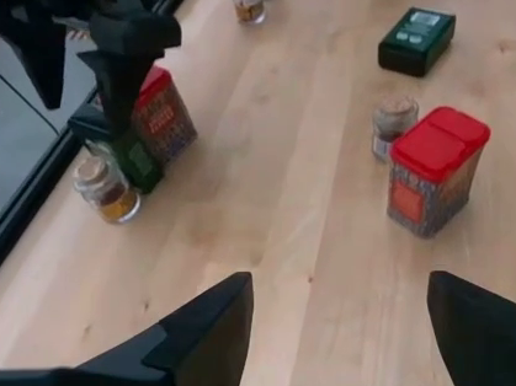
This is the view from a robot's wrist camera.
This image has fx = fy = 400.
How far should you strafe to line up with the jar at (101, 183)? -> 18.7 centimetres to the left.
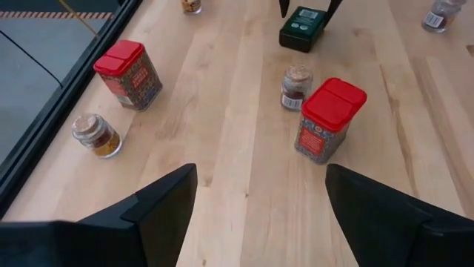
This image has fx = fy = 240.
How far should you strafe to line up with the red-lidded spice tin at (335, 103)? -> 8.9 centimetres to the right.
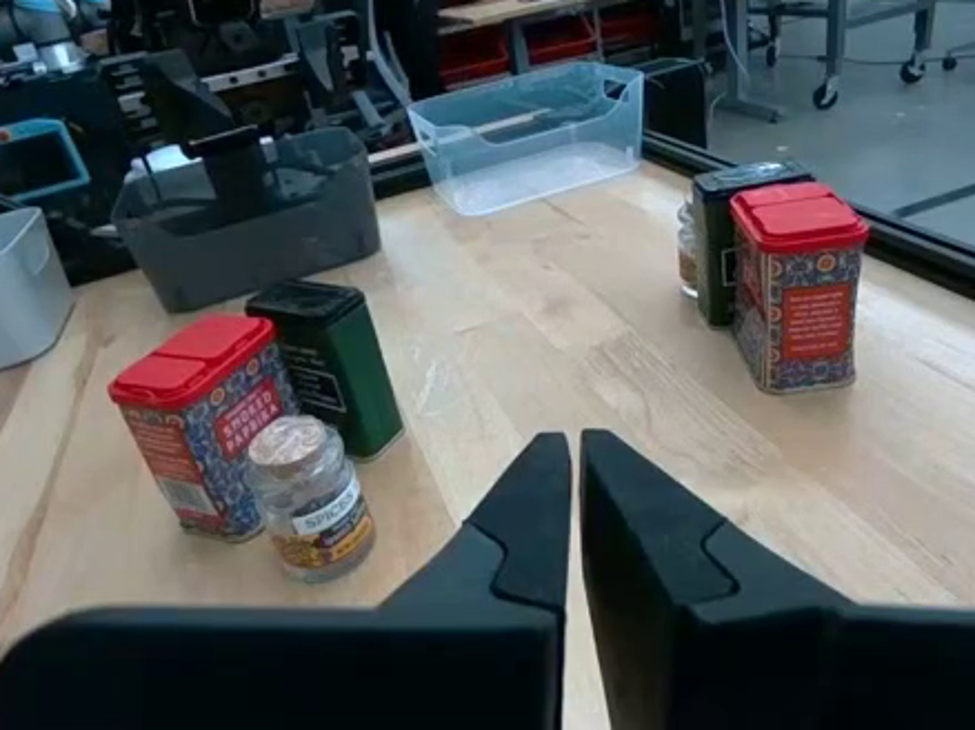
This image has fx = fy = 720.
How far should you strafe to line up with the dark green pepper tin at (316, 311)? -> 9.3 centimetres to the left.
